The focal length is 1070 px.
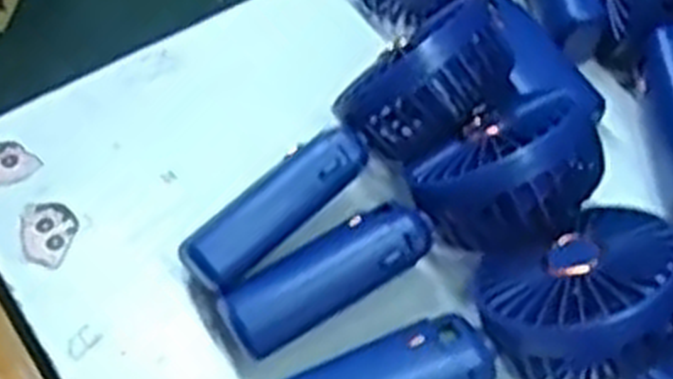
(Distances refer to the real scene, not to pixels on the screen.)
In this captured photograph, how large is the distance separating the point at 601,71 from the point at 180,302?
0.845 ft

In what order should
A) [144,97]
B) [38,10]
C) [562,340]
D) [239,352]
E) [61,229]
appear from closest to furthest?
[562,340] → [239,352] → [61,229] → [144,97] → [38,10]

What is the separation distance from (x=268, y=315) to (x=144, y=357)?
0.066m

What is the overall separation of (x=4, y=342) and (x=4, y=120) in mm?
122

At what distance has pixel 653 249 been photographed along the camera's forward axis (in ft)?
1.381

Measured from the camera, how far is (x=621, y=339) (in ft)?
1.321

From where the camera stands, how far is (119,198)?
529 millimetres

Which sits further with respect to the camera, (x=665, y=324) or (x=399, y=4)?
(x=399, y=4)

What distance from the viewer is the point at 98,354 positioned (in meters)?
0.474

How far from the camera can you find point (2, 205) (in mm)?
526

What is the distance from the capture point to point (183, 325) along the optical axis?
18.90 inches

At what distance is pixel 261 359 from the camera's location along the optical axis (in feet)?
1.454

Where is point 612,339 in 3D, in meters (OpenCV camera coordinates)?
(0.105, 0.057, 0.402)

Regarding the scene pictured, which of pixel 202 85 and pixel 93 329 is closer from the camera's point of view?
pixel 93 329

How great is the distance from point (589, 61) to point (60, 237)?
29.0 cm

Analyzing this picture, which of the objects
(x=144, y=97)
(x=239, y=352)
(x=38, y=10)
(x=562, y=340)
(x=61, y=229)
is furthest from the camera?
(x=38, y=10)

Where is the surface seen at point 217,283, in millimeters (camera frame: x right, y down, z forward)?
(-51, 40, 462)

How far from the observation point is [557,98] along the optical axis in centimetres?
46.7

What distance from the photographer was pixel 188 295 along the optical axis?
19.26 inches

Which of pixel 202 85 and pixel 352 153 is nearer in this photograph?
pixel 352 153

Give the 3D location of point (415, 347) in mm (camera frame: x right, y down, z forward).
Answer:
(32, 63, 427)
